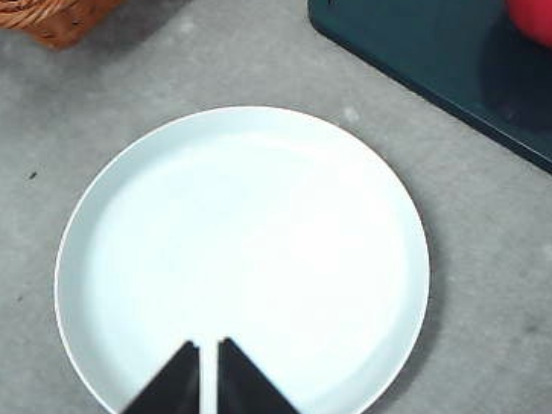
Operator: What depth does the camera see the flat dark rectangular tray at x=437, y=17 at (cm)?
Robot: 42.1 centimeters
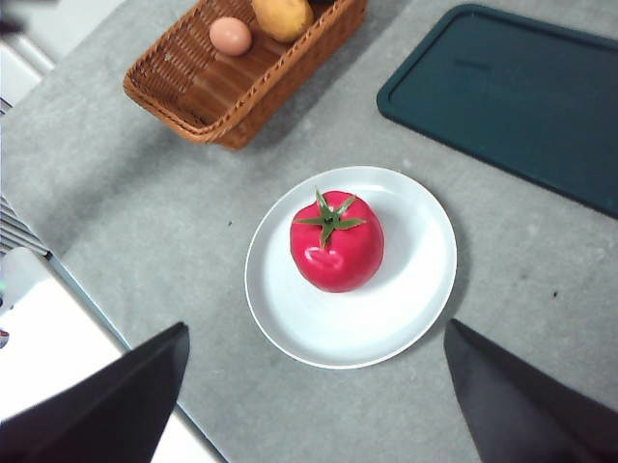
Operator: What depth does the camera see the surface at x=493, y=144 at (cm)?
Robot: 39.1 centimeters
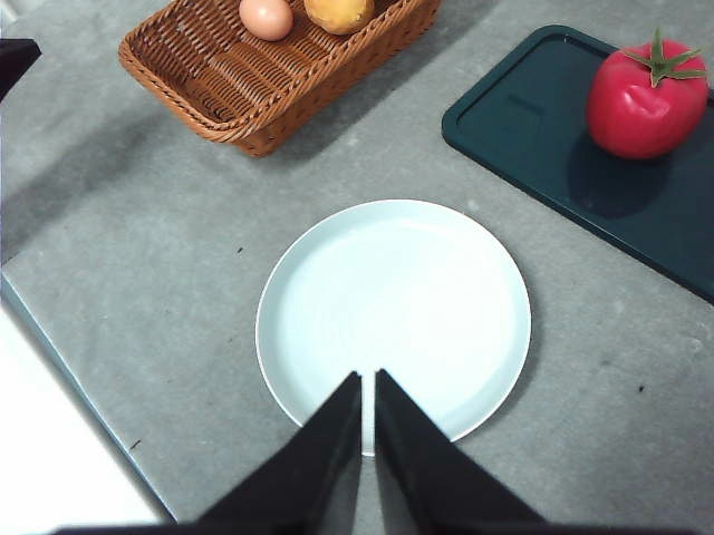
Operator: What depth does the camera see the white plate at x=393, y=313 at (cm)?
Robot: 35.7 centimeters
